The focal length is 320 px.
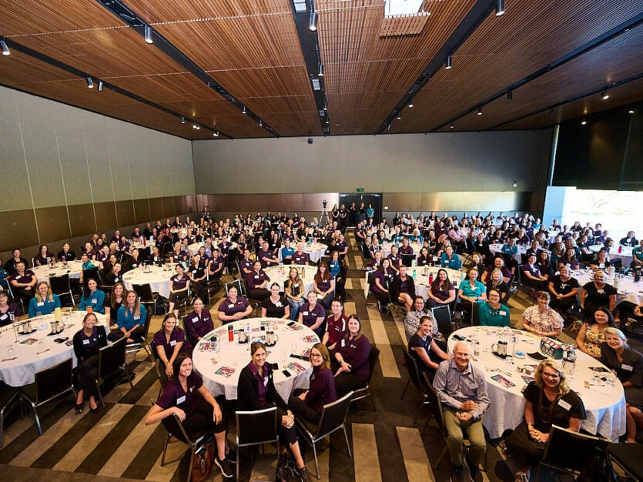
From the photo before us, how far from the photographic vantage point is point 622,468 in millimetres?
3434

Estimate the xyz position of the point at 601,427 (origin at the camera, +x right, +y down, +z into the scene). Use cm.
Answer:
(295, 198, 364)

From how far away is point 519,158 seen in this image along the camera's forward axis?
19.7 metres

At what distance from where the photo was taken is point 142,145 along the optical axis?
15511mm

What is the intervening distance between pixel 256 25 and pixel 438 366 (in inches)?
244

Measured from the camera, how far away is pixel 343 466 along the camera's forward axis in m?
3.83

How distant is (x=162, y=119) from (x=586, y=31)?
558 inches

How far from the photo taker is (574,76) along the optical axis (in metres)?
9.28

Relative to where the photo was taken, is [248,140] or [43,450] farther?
[248,140]

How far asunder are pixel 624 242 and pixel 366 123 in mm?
11012

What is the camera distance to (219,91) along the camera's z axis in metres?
9.61

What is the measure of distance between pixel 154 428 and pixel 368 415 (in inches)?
120

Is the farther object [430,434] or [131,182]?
[131,182]

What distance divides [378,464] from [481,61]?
839 cm

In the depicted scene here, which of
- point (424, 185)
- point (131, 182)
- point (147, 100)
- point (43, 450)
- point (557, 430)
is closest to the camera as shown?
point (557, 430)

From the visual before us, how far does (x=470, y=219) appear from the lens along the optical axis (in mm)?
18203

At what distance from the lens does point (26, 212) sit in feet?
31.5

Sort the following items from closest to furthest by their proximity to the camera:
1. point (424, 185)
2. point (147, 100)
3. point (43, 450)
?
point (43, 450) < point (147, 100) < point (424, 185)

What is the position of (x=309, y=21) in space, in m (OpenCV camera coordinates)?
(-0.24, -3.80, 5.49)

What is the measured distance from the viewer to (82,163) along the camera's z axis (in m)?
11.8

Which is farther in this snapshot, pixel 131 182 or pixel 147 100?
pixel 131 182

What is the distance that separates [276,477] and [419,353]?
94.9 inches

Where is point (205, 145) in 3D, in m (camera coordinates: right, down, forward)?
(-7.83, -6.40, 20.67)
